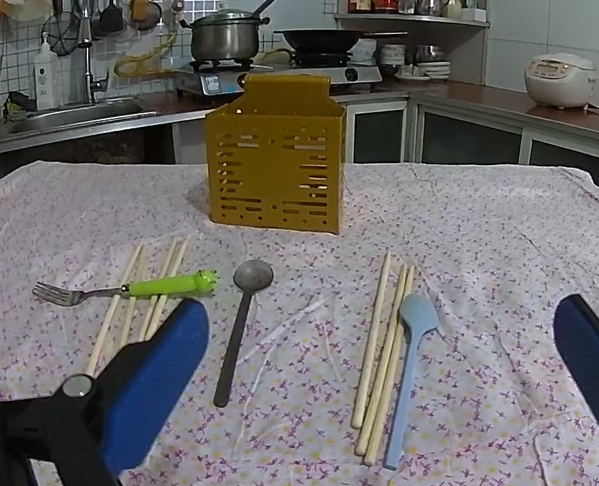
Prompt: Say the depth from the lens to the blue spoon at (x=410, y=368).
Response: approximately 10.8 inches

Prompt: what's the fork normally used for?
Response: picking up and eating food

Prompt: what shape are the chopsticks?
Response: They're long, thin, straight sticks.

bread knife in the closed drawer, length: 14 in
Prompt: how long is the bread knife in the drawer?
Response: 14 in

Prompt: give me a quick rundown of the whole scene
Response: A table with a floral cloth has chopsticks, a fork and two spoons laid out in front of a mustard-yellow slotted holder. Behind it is a kitchen counter with a sink, a stove with a pot and a pan, and a rice cooker. Blue gripper fingers show at the left and right edges.

